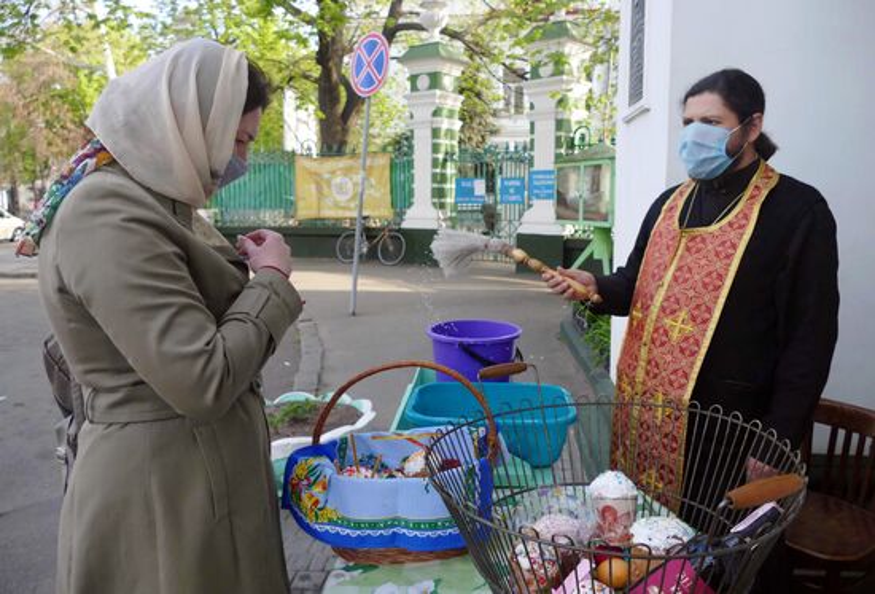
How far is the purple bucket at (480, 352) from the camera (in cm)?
285.9
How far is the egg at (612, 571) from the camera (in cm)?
108.8
